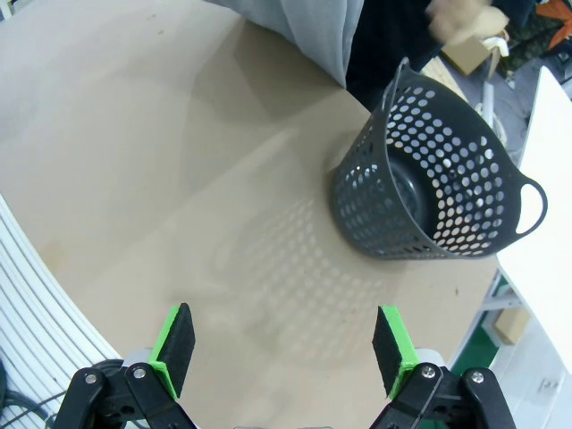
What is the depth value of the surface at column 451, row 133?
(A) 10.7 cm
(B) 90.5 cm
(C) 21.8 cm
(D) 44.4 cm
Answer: (D)
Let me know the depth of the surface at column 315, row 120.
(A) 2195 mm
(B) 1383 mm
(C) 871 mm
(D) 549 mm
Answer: (D)
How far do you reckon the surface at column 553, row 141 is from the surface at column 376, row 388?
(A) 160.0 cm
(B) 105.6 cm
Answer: (B)
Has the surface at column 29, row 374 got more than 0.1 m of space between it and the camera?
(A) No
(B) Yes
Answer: (B)
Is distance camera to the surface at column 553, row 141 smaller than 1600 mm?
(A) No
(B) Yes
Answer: (B)
